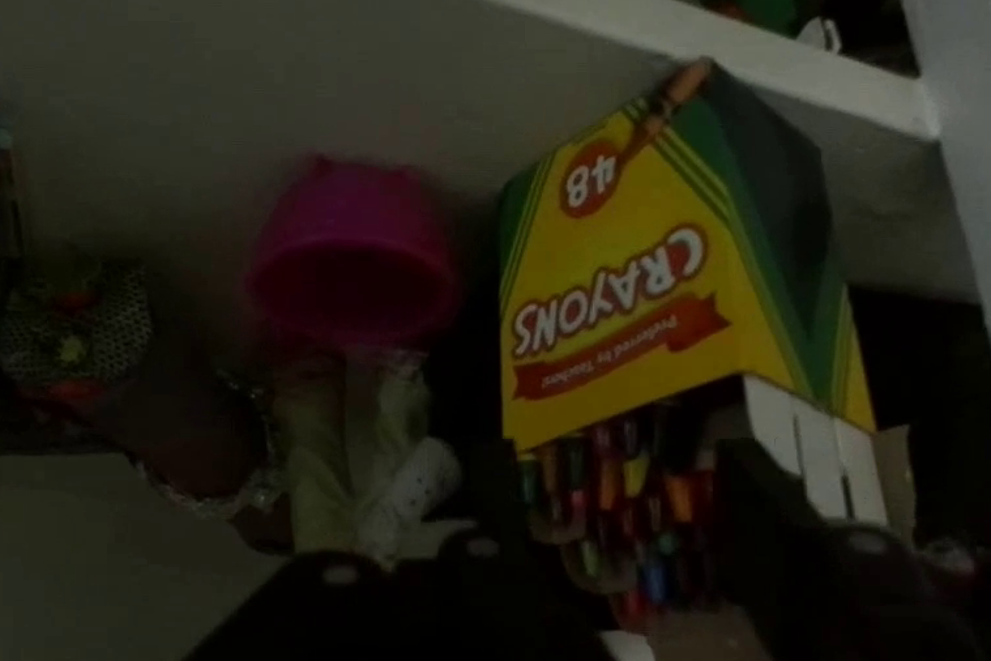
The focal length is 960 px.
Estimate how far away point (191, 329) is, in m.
0.350
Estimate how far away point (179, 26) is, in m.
0.221
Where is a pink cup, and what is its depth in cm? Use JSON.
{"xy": [351, 282], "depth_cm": 28.6}
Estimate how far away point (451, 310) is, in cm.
27.8
